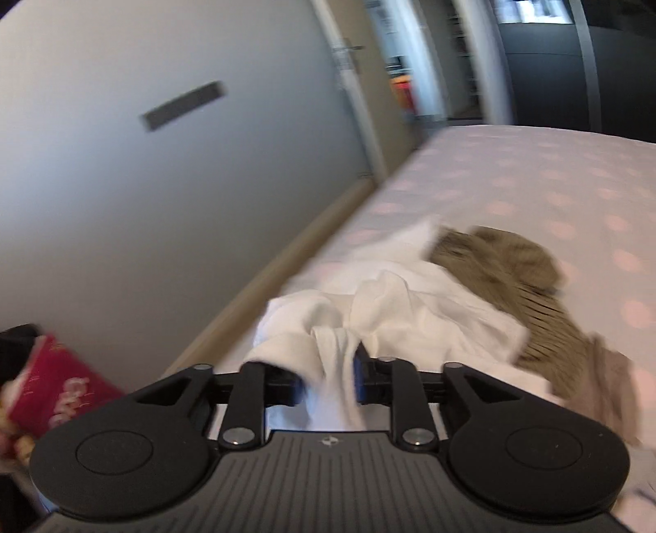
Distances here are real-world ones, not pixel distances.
the spot at pixel (x=542, y=203) / the spot at pixel (x=415, y=112) distance:
3.19 meters.
depth reading for the spot at pixel (x=142, y=368):
1.20 meters.
the spot at pixel (x=369, y=19) minus the spot at pixel (x=195, y=39) depth:
0.71 meters.
camera range to the spot at pixel (x=542, y=203):
0.63 meters.
nearest to cam (the spot at pixel (x=415, y=112)|the spot at pixel (x=290, y=143)):
The spot at pixel (x=290, y=143).
the spot at pixel (x=304, y=59) camera depth:
1.47 meters.
the spot at pixel (x=142, y=368) to the spot at pixel (x=369, y=19) dist:
2.75 meters.
real distance the spot at pixel (x=290, y=143) to the spot at pixel (x=304, y=59):
0.55 meters.
